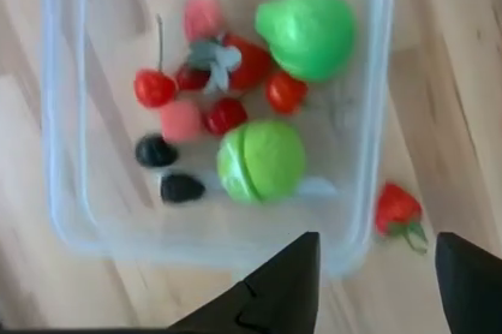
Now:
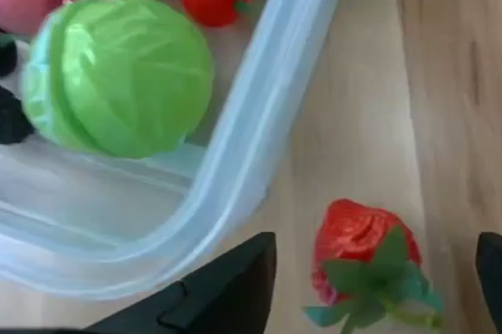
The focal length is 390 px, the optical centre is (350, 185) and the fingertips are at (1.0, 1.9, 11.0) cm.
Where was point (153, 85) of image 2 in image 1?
[285, 163]
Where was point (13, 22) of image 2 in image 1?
[183, 138]
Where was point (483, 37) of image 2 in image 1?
[433, 78]
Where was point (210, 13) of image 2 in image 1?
[287, 106]
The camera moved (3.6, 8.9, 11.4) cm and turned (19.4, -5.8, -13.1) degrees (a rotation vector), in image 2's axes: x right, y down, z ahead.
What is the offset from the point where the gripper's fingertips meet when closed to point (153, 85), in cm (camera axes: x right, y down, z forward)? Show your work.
Match in image 1: (285, 163)
Lens distortion: small
With the camera's turn undone = (285, 163) rotated by (-19.4, 5.8, 13.1) degrees = (315, 286)
Parallax in y = 286 - 85 = 201 px
Pixels from centre = 286 - 185 = 101 px
Depth = (focal length * move down - pixels from centre * move ahead) / parallax = (390 * 8.9 - 101 * 11.4) / 201 = (3471 - 1151.4) / 201 = 2319.6 / 201 = 11.5 cm
Right of the camera = (x - centre x) * depth / focal length = (153 - 350) * 11.5 / 390 = -5.8 cm
Down from the camera = (y - centre y) * depth / focal length = (85 - 185) * 11.5 / 390 = -2.9 cm
From the fingertips = (right, down, depth) - fingertips = (-5.8, -2.9, 11.5) - (1.0, 1.9, 11.0) = (-6.8, -4.8, 0.5) cm
Between the fingers? no
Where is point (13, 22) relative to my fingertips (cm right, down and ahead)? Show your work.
Match in image 1: (183, 138)
Lens distortion: small
With the camera's turn undone = (183, 138) rotated by (-19.4, 5.8, 13.1) degrees = (227, 238)
Parallax in y = 238 - 22 = 216 px
Pixels from centre = 238 - 185 = 53 px
Depth = (focal length * move down - pixels from centre * move ahead) / parallax = (390 * 8.9 - 53 * 11.4) / 216 = (3471 - 604.2) / 216 = 2866.8 / 216 = 13.3 cm
Right of the camera = (x - centre x) * depth / focal length = (13 - 350) * 13.3 / 390 = -11.5 cm
Down from the camera = (y - centre y) * depth / focal length = (22 - 185) * 13.3 / 390 = -5.6 cm
From the fingertips = (right, down, depth) - fingertips = (-11.5, -5.6, 13.3) - (1.0, 1.9, 11.0) = (-12.5, -7.5, 2.3) cm
Between the fingers? no
